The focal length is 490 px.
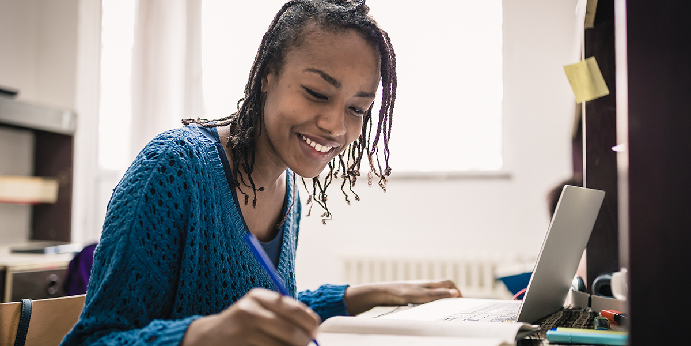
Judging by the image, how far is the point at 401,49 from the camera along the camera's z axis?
2797 millimetres

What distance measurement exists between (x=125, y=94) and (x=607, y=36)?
2906 mm

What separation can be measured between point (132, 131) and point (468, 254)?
6.76 ft

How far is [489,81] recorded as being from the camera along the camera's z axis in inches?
106

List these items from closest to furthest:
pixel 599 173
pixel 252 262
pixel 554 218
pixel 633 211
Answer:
pixel 633 211 < pixel 554 218 < pixel 252 262 < pixel 599 173

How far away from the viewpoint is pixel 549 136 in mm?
2578

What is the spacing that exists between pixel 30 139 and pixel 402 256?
88.4 inches

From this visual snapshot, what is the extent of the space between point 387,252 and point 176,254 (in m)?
2.03

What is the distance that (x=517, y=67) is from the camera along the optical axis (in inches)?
104

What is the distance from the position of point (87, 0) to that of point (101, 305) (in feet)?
10.3

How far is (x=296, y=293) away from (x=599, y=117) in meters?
0.74

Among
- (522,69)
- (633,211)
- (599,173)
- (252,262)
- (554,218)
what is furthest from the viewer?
(522,69)

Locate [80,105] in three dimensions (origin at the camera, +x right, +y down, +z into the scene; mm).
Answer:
(-1666, -422, 3072)

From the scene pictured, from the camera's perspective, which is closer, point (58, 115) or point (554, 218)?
point (554, 218)

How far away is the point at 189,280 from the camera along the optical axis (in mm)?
701

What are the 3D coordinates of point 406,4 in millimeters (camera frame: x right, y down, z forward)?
(348, -961, 2799)

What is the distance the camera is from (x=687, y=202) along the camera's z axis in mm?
454

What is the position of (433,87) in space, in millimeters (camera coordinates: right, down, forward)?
(500, -483, 2764)

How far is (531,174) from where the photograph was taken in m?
2.60

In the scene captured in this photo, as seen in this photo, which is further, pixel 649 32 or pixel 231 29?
pixel 231 29

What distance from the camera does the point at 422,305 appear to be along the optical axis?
0.93 meters

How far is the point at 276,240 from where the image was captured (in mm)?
941

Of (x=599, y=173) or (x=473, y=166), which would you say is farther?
(x=473, y=166)
